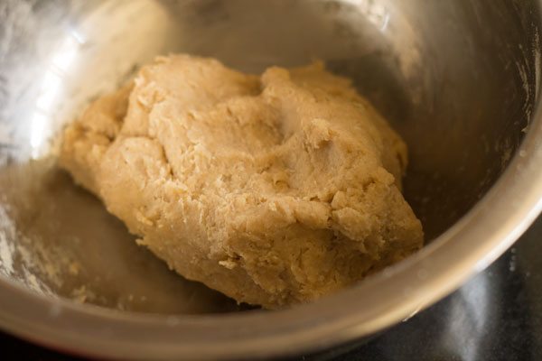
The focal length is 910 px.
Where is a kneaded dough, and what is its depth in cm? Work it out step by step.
Pixel: (249, 177)
Edges: (68, 128), (420, 226)
Size in the image = √((420 − 68)² + (226 − 128)²) = 365 px
Real size ≈ 16.0 cm
Distance from the camera = focal length × real size / size in the image = 910 × 16.0 / 365 = 39.9 cm
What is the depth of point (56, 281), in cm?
41.8
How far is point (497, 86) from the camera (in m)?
0.398
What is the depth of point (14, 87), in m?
0.448
